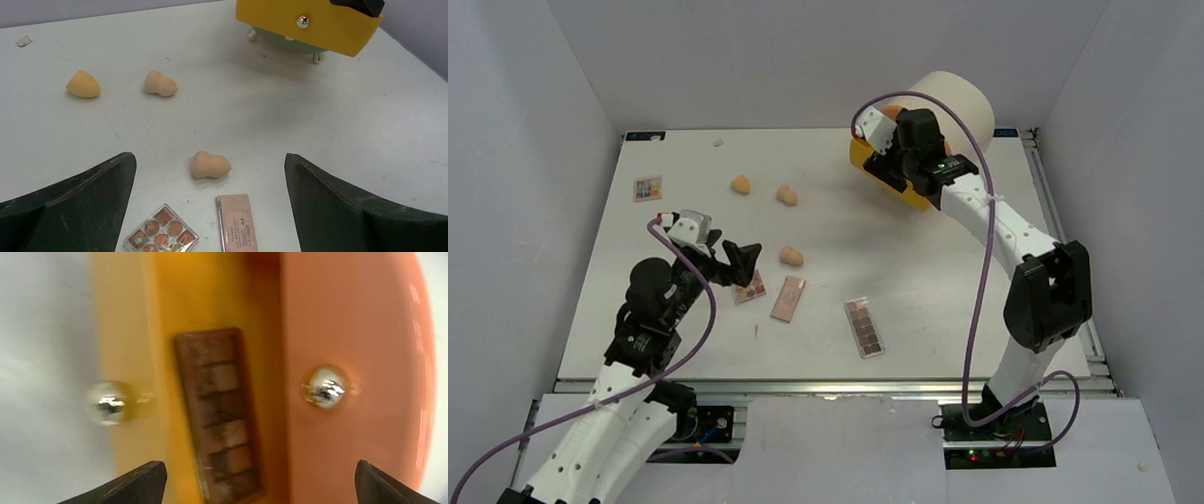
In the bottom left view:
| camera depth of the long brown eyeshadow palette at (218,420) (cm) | 25.2 |
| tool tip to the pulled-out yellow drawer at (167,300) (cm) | 14.0 |
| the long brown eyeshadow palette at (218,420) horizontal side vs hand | left |
